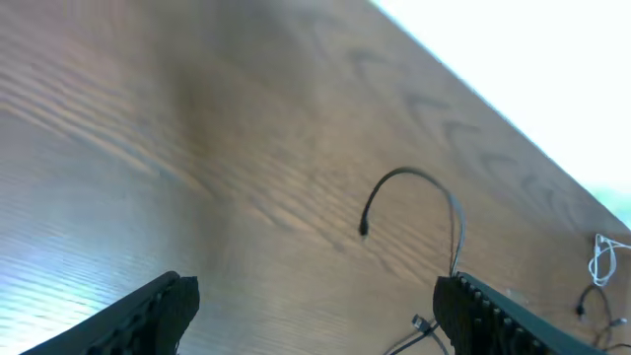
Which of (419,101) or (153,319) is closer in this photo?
(153,319)

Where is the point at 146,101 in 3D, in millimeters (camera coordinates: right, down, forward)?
(-168, -76, 313)

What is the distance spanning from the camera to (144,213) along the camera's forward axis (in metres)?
0.308

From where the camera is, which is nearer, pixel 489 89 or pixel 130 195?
pixel 130 195

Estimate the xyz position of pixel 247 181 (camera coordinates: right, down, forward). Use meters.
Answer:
(-0.078, 0.004, 0.359)

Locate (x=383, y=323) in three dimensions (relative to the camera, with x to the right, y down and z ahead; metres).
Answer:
(0.091, 0.203, 0.444)

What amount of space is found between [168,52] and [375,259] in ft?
1.160

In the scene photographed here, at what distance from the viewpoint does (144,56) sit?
0.314 metres

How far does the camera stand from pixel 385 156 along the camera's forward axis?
18.05 inches

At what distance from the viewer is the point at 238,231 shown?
35.1 centimetres

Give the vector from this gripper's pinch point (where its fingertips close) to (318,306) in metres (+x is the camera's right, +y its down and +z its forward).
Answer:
(0.002, 0.125, 0.301)

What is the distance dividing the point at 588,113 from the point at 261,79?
1.769 ft

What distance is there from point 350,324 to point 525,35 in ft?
1.492

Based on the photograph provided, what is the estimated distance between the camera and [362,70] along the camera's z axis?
444 millimetres

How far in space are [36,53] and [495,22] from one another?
51.8cm

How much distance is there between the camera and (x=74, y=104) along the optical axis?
28.4 cm

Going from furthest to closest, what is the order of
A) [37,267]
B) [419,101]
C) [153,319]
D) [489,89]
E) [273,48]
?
[489,89], [419,101], [273,48], [37,267], [153,319]

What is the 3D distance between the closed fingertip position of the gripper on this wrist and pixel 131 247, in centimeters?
27.3

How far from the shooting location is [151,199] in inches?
12.25

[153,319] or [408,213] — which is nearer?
[153,319]

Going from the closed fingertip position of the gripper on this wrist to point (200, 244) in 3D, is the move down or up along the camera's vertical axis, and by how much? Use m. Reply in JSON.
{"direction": "down", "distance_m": 0.035}

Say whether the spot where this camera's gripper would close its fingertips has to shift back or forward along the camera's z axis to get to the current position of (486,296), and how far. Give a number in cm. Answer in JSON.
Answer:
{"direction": "back", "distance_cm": 1.7}

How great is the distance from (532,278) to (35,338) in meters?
0.759

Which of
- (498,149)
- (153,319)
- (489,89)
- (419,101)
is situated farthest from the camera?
(498,149)

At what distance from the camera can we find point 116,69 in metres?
0.301

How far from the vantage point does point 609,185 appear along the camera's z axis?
70.8 centimetres

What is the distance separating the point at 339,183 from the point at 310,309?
0.159 meters
